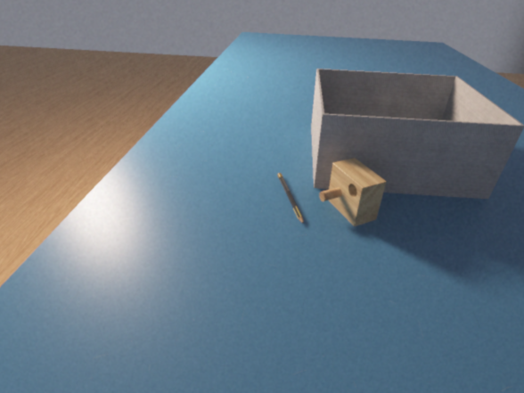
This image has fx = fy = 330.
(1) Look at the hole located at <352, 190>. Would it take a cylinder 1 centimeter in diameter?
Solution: yes
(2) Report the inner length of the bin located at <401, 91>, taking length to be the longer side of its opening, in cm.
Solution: 26
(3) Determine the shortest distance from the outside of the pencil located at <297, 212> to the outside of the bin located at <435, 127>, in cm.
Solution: 4
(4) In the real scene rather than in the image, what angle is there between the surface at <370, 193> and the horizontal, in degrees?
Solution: 90
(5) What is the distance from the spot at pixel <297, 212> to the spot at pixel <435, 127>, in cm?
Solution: 22
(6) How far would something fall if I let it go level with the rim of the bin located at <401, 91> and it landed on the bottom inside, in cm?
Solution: 12
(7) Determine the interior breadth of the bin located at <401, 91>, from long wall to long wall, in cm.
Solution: 23
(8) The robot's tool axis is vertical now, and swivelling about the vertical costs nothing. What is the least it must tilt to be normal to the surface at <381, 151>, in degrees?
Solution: 90
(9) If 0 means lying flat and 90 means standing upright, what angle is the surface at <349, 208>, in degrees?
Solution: 90
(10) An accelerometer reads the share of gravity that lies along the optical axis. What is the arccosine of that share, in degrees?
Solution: 55
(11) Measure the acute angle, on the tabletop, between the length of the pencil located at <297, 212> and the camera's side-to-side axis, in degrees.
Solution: 78
